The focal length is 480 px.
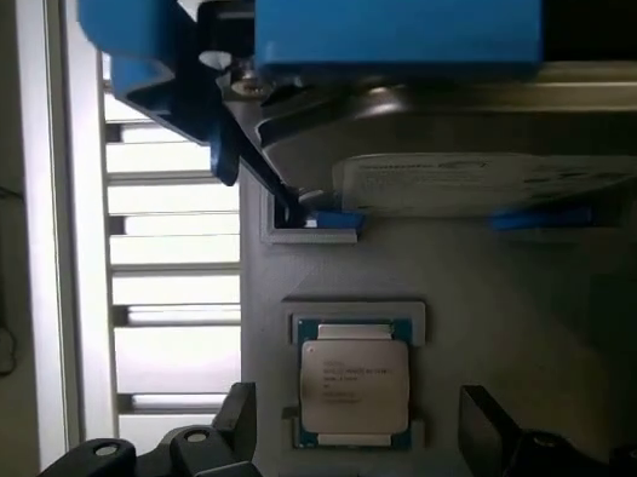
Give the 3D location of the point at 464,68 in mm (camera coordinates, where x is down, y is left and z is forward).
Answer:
(-15, -13, 43)

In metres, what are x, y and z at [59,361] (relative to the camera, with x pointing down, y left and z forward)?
(0.055, 0.115, 0.208)

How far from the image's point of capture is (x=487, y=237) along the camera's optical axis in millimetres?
195

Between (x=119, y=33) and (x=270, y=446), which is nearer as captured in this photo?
(x=119, y=33)

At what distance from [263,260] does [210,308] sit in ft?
0.109

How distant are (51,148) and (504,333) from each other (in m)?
0.209

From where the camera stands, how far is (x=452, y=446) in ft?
0.640

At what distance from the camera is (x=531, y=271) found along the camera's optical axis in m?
0.194

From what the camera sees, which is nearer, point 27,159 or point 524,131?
point 524,131

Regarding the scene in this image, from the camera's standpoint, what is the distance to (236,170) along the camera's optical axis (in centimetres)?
8.0

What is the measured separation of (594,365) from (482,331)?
1.88 inches

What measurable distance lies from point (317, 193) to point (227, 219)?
0.303ft

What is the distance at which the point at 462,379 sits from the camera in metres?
0.195

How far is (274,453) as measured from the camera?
19.6cm

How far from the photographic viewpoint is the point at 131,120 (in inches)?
8.19

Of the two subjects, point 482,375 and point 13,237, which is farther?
point 13,237

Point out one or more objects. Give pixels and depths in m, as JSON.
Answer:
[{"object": "grey holder", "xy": [511, 326], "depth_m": 0.194}, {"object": "cpu", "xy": [353, 386], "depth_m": 0.183}]

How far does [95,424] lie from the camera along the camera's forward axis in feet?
0.685
